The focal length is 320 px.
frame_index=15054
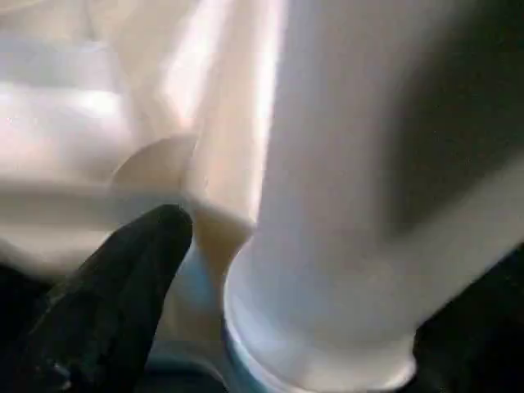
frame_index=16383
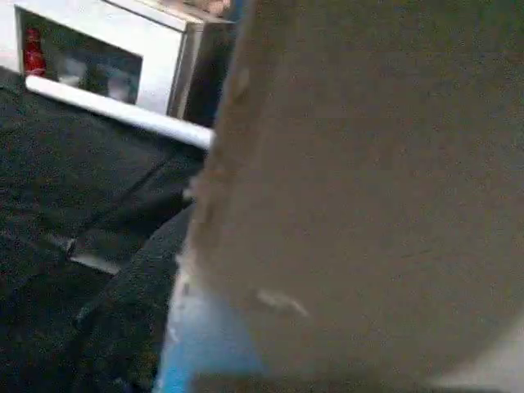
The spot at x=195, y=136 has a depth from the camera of 53.3 centimeters.
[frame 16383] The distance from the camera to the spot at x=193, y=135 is 53.3 centimeters.
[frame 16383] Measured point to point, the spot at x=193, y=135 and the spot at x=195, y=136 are 0.4 centimeters apart.
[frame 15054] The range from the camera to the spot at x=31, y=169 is 16.5 centimeters.
